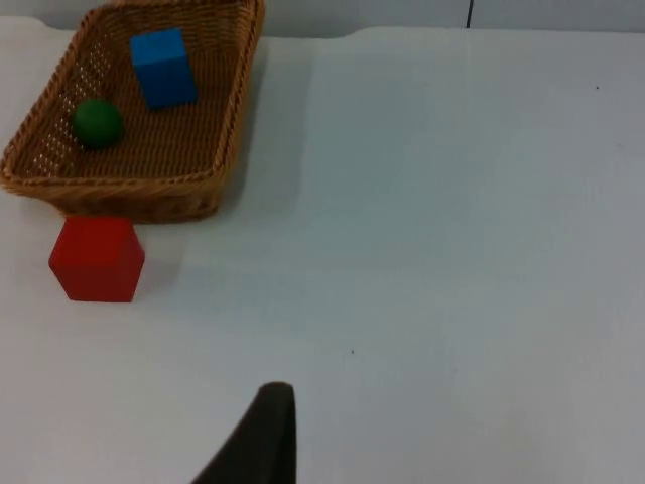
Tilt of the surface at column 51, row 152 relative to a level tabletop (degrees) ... 67°
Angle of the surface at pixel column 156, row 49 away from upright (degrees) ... 89°
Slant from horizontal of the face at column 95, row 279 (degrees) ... 87°
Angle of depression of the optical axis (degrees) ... 48°
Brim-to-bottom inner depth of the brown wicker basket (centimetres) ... 5.3 cm
